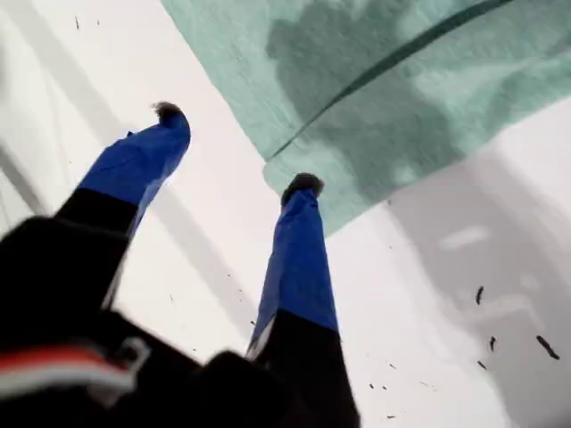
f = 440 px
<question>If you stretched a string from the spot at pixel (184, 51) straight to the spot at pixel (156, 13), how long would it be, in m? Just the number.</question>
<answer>0.024</answer>
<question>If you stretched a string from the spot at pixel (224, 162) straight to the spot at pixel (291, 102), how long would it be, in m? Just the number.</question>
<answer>0.064</answer>
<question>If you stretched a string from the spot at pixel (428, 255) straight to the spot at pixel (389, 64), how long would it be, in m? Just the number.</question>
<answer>0.097</answer>
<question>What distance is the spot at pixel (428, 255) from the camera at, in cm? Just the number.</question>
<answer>22.5</answer>
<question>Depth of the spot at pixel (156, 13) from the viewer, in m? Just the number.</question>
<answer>0.241</answer>
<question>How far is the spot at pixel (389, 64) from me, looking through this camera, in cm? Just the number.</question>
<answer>18.9</answer>
